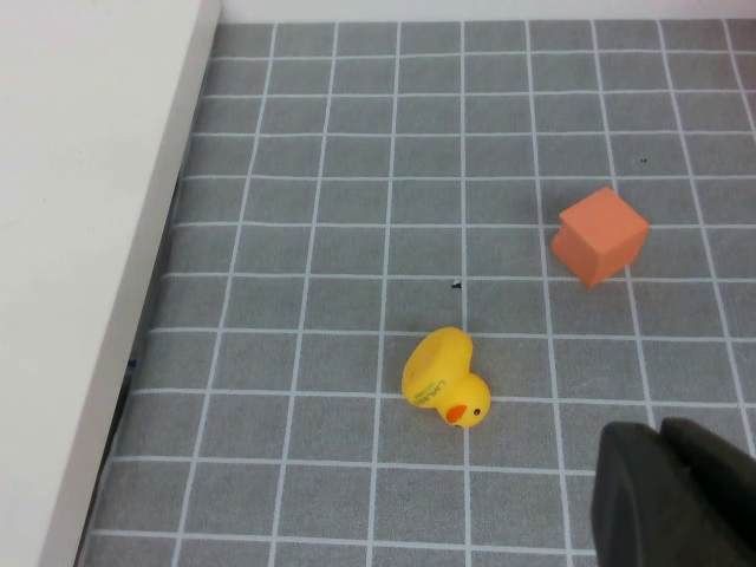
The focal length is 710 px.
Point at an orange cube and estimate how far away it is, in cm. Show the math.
Pixel: (599, 239)
Endpoints: (567, 265), (629, 206)
Apparent size = √((629 − 567)² + (265 − 206)²) = 86 px
Physical size ≈ 4.9 cm
Depth = focal length × physical size / apparent size = 710 × 4.9 / 86 = 40.5 cm
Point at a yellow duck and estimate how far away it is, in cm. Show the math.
Pixel: (440, 380)
Endpoints: (412, 354), (489, 394)
Apparent size = √((489 − 412)² + (394 − 354)²) = 87 px
Physical size ≈ 4.7 cm
Depth = focal length × physical size / apparent size = 710 × 4.7 / 87 = 38.4 cm
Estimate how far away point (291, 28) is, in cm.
59.2
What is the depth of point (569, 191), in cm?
47.7
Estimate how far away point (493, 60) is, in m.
0.552
